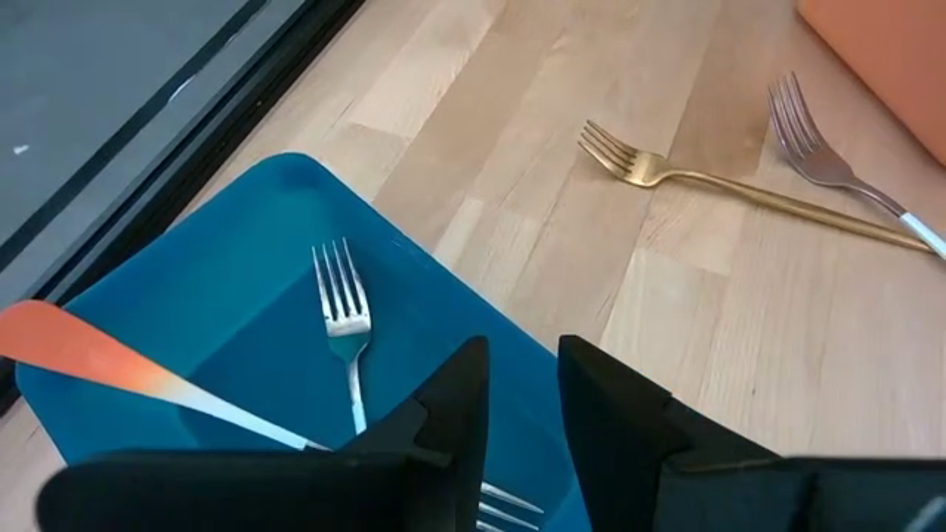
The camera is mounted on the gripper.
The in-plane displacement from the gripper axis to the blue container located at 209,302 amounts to 0.133m left and 0.032m down.
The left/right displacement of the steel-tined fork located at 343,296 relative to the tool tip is 0.076m left.
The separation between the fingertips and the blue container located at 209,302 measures 0.170m.
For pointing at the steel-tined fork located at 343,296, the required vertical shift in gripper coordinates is down.
